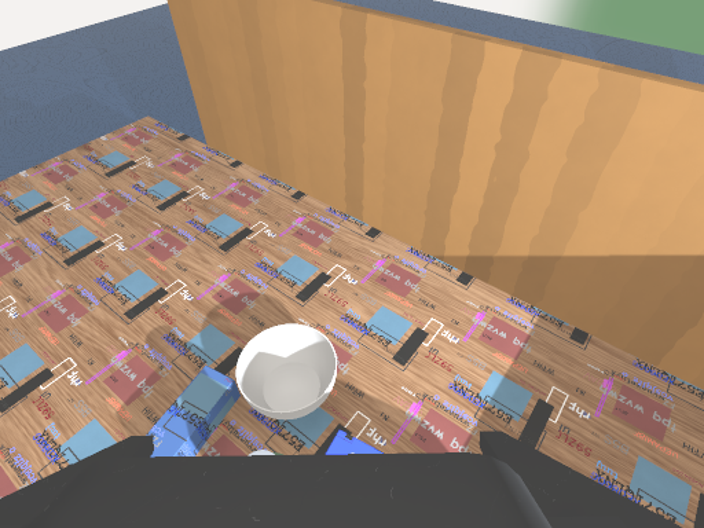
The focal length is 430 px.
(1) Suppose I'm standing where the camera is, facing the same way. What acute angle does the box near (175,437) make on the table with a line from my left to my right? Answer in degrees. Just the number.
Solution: 63
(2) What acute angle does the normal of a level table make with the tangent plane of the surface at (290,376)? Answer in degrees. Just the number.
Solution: 90
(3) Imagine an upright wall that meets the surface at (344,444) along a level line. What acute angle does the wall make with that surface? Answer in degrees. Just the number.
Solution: 90
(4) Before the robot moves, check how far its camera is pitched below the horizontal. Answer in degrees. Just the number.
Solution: 46
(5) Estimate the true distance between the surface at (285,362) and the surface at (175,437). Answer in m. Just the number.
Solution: 0.14
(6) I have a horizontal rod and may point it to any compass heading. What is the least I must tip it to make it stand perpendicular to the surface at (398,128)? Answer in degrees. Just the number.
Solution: 0
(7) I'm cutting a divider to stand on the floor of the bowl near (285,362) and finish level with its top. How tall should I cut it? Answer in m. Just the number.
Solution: 0.05
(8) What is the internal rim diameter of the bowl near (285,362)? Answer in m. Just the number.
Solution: 0.10
